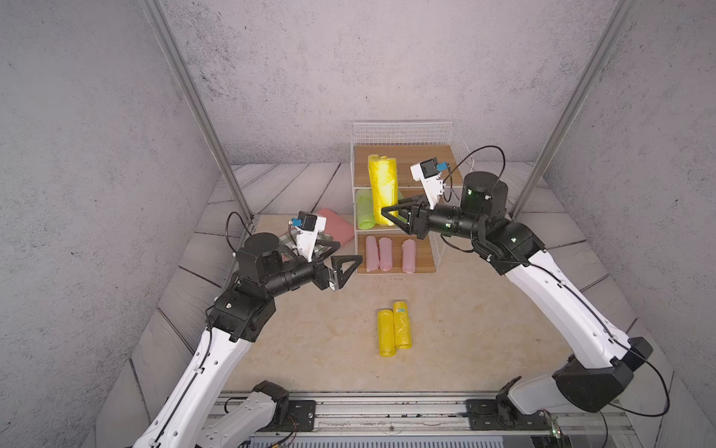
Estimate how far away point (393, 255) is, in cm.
105.4
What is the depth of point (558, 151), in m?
1.002
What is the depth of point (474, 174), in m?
0.490
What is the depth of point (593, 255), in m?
0.849
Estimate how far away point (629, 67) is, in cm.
72.5
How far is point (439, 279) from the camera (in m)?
1.029
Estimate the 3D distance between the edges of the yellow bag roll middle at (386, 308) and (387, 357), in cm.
14.1
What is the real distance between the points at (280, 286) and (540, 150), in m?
1.038
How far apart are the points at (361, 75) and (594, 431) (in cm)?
116.4
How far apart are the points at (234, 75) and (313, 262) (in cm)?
68.8
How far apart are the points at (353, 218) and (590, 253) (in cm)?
73.0
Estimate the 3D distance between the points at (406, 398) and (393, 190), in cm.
58.6
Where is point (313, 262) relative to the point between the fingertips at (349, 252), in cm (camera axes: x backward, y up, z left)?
8.6, -1.4, 6.3
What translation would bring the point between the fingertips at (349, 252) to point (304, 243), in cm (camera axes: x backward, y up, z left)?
8.0, 2.0, 8.2
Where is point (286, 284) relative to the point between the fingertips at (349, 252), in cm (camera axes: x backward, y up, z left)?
9.9, -5.4, 11.2
